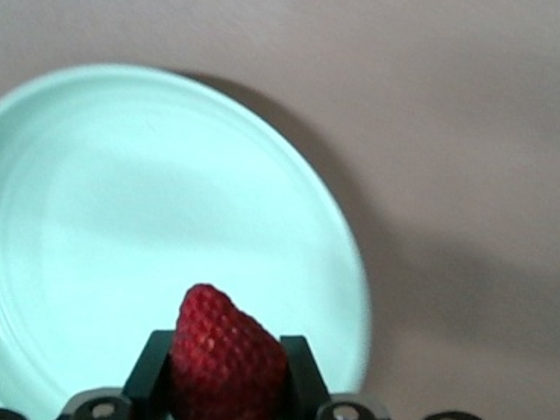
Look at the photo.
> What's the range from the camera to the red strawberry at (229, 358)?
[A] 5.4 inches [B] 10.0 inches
A
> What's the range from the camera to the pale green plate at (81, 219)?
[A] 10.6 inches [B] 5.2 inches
A
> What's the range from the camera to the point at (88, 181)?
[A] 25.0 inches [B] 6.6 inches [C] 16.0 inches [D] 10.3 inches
D
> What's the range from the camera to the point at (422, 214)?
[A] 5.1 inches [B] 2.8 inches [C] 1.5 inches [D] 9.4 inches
D
